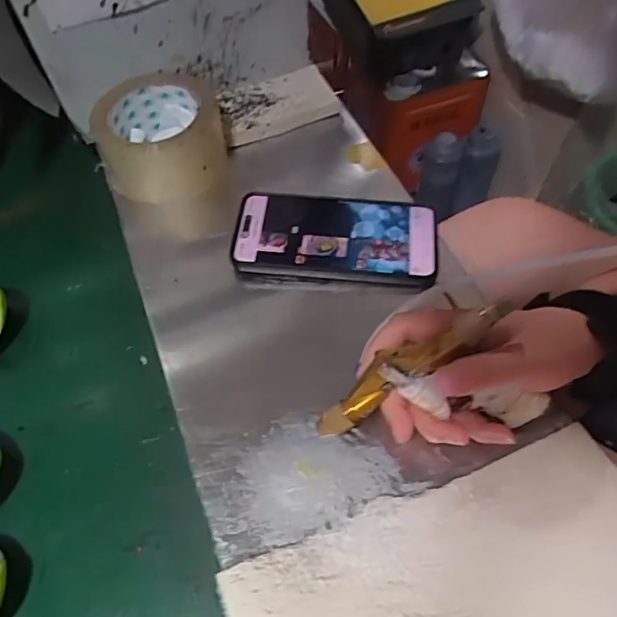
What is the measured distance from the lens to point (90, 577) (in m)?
0.34

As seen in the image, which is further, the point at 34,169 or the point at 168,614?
the point at 34,169

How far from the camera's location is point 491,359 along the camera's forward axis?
0.30 metres

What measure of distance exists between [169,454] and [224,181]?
0.25m

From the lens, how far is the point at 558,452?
32.8 centimetres

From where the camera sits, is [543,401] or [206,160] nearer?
[543,401]

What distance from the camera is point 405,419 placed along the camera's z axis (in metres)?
0.33

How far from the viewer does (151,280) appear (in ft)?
2.25

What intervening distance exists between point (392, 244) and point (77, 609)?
1.062 ft

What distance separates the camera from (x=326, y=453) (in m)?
0.35

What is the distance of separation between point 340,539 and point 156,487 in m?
0.14

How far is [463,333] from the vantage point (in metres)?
0.30

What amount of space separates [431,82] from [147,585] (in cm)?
101.2

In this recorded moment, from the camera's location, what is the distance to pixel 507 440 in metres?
0.32

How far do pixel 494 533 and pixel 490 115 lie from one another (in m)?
0.96

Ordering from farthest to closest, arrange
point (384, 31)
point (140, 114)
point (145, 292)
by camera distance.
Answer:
point (384, 31) → point (145, 292) → point (140, 114)

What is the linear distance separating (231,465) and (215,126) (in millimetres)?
277

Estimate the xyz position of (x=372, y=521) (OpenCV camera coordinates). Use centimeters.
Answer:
(3.7, 12.4, 31.5)

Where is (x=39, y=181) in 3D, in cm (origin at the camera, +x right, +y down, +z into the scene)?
(-26.7, -12.6, 53.6)

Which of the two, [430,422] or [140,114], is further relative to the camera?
[140,114]

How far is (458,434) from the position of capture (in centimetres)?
32.4

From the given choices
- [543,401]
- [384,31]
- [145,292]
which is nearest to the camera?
[543,401]

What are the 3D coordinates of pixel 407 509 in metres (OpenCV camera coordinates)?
(0.058, 0.118, 0.317)
